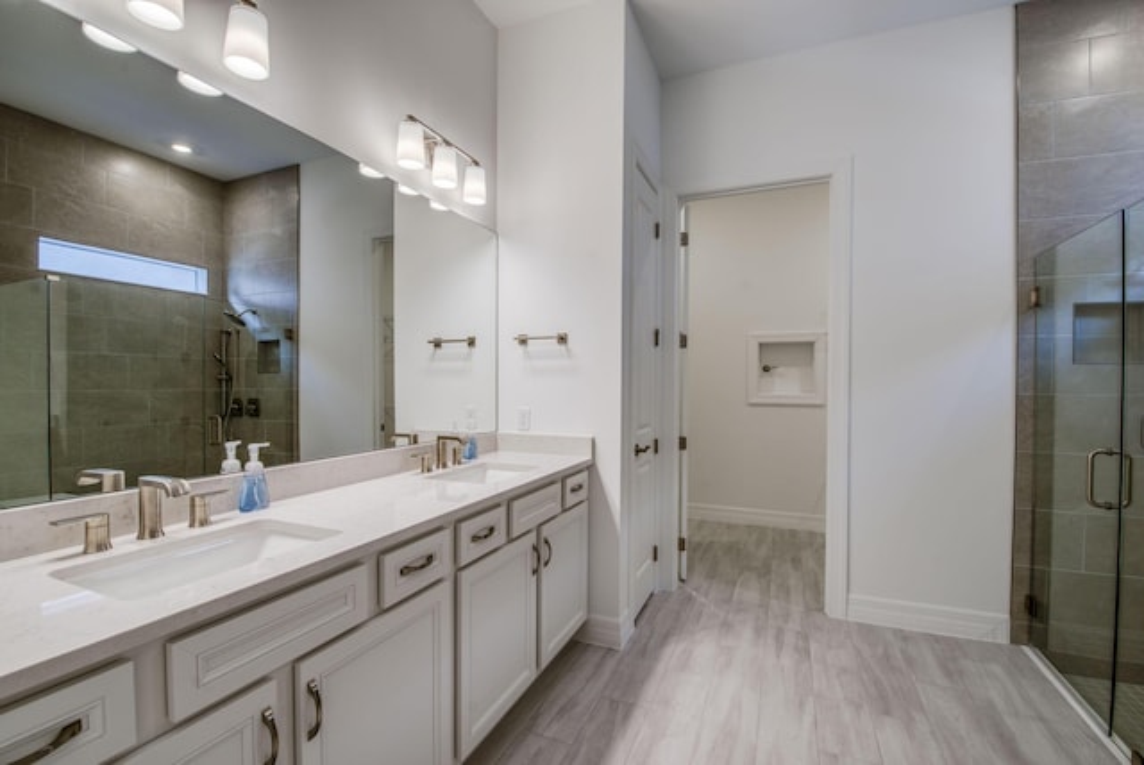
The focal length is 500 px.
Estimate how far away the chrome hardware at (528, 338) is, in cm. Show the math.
Edges: (513, 338), (568, 338)
Physical span ≈ 27.2 cm
Apparent span = 568 − 513 = 55 px
Depth = focal length × physical span ÷ apparent span = 500 × 27.2 ÷ 55 = 247.3 cm
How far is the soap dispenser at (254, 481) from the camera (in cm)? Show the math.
Edges: (254, 442), (254, 511)
Physical span ≈ 19.2 cm
Apparent span = 511 − 442 = 69 px
Depth = focal length × physical span ÷ apparent span = 500 × 19.2 ÷ 69 = 139.1 cm
